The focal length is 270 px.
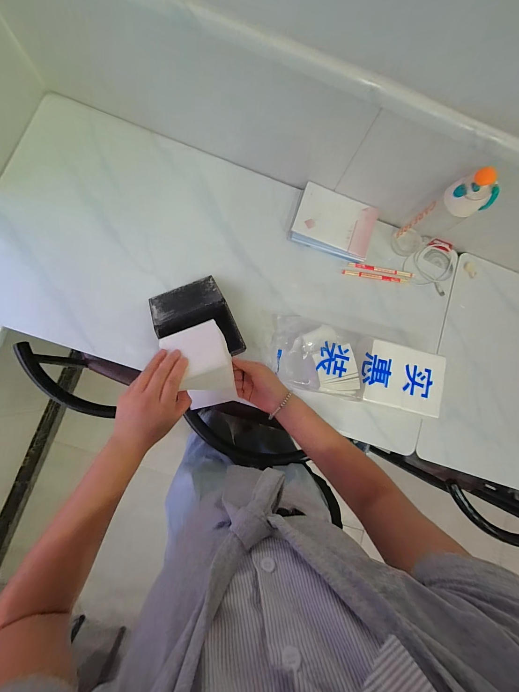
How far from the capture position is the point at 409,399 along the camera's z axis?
600 mm

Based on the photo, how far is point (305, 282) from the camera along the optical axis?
27.44 inches

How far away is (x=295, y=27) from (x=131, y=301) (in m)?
0.70

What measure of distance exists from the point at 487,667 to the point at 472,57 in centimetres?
76.4

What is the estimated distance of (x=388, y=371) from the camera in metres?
0.60

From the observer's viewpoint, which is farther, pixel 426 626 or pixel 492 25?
pixel 492 25

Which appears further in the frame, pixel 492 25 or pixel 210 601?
pixel 492 25

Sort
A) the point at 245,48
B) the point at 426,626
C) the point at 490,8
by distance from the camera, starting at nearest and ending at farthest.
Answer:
the point at 426,626
the point at 490,8
the point at 245,48

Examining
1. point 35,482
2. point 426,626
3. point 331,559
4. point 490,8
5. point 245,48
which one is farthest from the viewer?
point 35,482

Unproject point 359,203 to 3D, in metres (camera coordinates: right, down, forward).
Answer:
(0.265, -0.378, 0.702)

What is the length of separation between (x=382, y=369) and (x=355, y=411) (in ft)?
0.47

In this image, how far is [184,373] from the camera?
37.4 cm

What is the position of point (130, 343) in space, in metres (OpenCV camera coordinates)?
(-0.313, -0.005, 0.644)

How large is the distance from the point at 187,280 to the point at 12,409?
868 mm

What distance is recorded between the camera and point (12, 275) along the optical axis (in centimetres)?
61.5

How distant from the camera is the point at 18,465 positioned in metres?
1.06

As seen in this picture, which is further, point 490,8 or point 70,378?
point 70,378

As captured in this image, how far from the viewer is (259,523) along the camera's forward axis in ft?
0.85

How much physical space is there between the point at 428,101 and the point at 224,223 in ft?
1.56

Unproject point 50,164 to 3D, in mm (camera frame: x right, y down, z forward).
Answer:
(-508, -442, 644)

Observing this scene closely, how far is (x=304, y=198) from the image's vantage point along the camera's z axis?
686 mm

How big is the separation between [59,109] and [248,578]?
103.1 cm

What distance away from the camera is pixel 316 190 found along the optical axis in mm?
691
